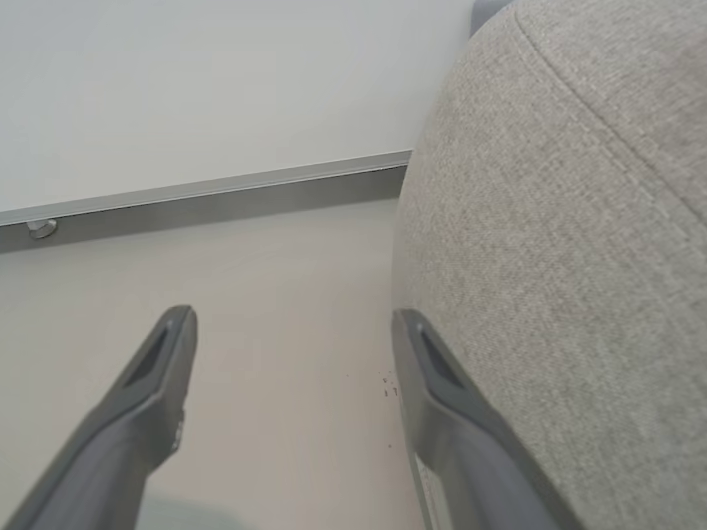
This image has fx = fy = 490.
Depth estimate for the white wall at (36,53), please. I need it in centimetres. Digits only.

45.8

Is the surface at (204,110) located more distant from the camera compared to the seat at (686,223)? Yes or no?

yes

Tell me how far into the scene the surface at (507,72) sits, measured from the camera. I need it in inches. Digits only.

7.8

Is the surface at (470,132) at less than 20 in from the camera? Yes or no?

yes

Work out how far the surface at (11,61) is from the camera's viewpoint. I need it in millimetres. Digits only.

457

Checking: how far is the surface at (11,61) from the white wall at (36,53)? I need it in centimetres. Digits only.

2.8

